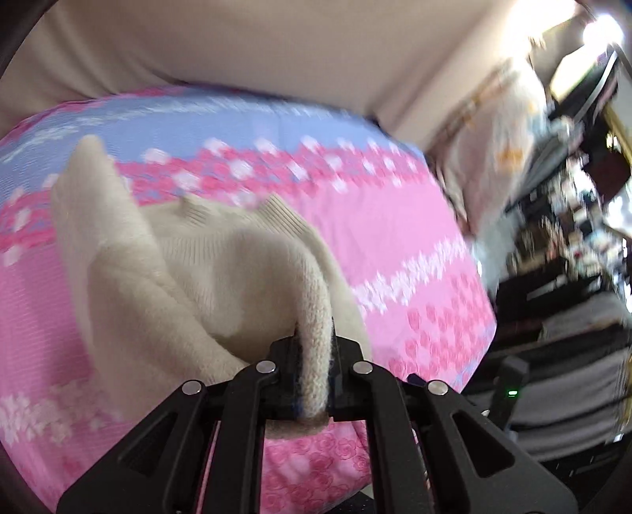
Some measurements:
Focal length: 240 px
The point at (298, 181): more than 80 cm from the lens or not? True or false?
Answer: false
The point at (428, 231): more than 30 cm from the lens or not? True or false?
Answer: true
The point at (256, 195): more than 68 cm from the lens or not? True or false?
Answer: false
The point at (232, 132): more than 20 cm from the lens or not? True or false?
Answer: true
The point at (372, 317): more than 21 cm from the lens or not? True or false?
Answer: true
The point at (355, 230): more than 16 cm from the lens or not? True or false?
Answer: true
